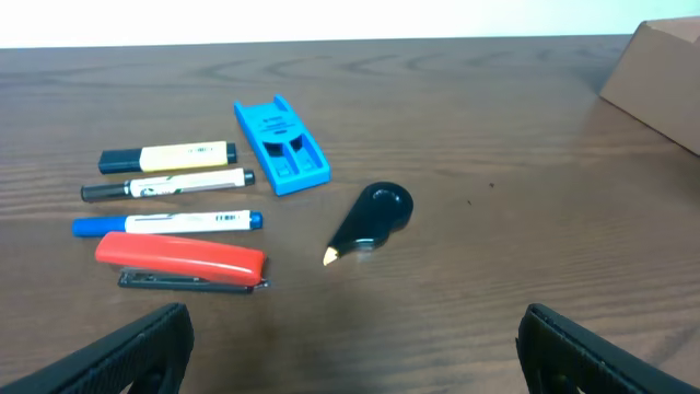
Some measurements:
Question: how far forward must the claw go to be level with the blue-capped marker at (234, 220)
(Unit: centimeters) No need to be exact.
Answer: around 17 cm

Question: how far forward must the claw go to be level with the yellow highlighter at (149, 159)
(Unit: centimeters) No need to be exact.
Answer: around 23 cm

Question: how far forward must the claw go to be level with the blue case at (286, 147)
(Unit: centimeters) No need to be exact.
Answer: around 25 cm

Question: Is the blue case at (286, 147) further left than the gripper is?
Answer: yes

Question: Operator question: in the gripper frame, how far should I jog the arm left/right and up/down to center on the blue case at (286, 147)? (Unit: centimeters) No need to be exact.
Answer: 6 cm to the left / 3 cm down

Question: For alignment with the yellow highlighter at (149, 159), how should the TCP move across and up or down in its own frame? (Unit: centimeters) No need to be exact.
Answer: 18 cm to the left / 4 cm down

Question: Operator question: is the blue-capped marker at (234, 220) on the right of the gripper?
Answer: no

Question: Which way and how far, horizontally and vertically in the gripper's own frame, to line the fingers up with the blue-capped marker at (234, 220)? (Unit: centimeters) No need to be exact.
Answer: 9 cm to the left / 7 cm down

